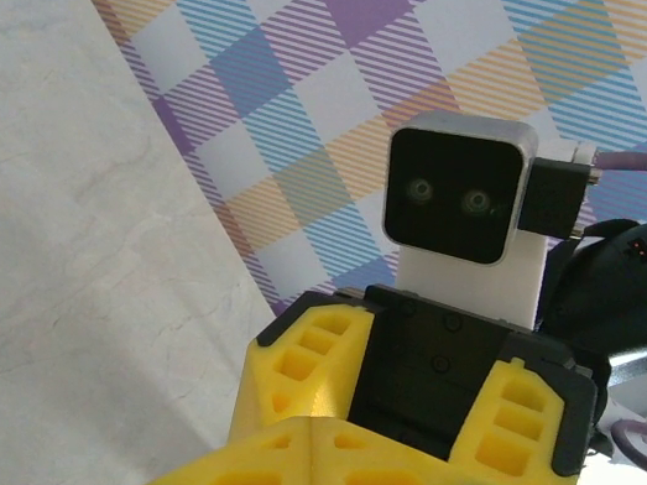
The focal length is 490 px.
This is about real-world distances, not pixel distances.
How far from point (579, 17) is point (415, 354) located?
1.778ft

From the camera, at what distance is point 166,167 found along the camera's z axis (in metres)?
0.616

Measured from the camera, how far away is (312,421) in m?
0.086

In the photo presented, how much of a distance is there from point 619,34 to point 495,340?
1.777 ft

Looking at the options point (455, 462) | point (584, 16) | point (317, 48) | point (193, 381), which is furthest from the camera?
point (317, 48)

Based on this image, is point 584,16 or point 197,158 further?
point 197,158

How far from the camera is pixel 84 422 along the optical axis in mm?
376

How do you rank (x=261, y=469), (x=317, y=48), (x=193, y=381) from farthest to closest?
1. (x=317, y=48)
2. (x=193, y=381)
3. (x=261, y=469)

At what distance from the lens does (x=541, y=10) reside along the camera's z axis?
560 millimetres

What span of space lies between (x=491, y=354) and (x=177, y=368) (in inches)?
15.72

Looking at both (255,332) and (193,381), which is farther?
(255,332)

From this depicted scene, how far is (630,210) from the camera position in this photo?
60.2cm

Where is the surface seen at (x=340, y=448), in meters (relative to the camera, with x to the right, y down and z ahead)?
(0.003, 0.033, 0.077)

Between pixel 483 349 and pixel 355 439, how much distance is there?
0.093 m

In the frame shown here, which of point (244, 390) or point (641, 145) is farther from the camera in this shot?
point (641, 145)

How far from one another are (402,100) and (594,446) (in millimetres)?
459

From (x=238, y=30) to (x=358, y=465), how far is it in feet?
2.206

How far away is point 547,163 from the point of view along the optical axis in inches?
5.67

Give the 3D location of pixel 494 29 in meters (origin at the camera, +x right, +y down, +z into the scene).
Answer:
(0.198, -0.248, 0.577)

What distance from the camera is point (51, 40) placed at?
52.6 centimetres

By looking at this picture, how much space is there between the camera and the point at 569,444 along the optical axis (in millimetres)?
115

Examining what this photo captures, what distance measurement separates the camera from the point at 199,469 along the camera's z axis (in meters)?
0.068

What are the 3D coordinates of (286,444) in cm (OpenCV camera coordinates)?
(-0.6, 3.3, 7.8)
